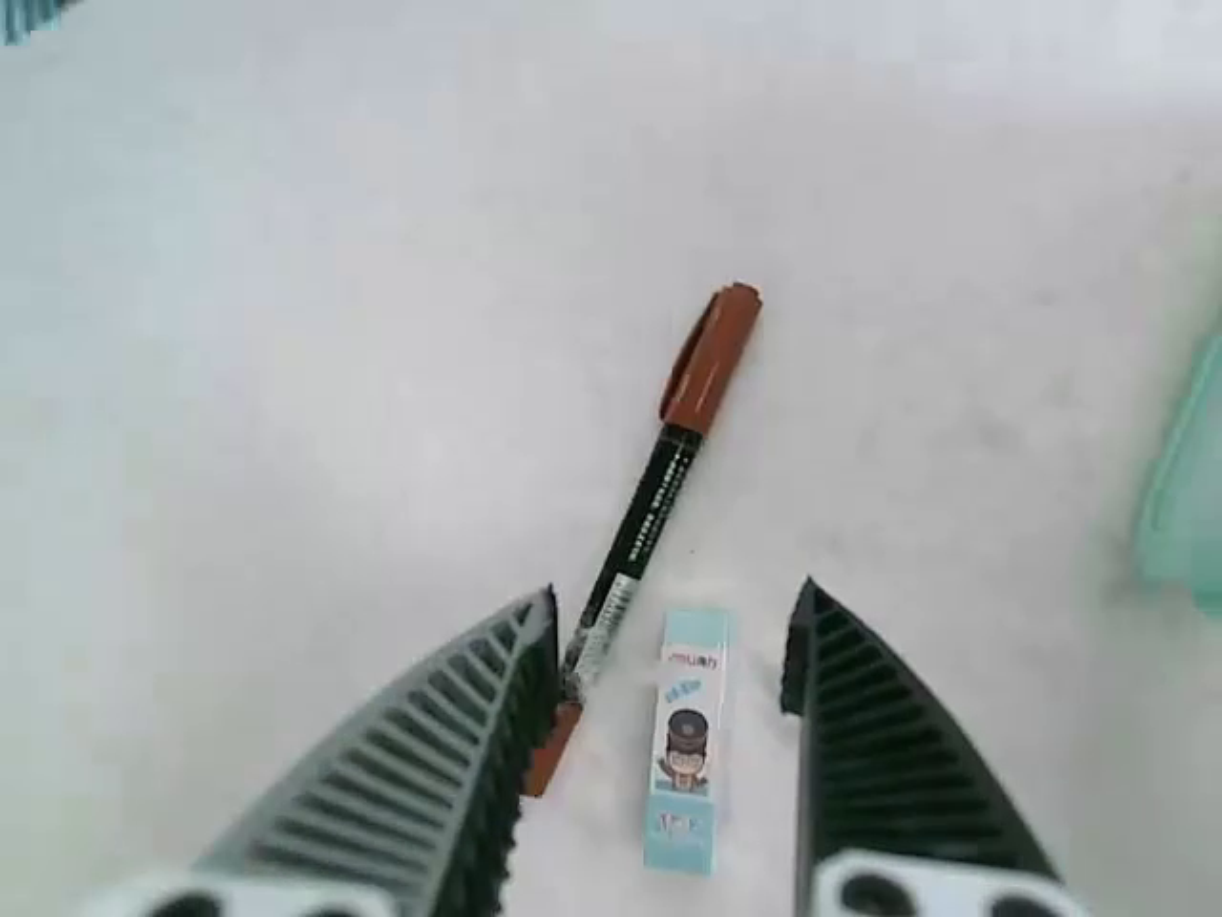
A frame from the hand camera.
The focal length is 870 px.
For someone behind the camera facing the same way, is the teal pouch on their left-hand side? no
With the camera turning leftward, would whatever is at the centre of the current view leave the shot later or earlier than the teal pouch? later
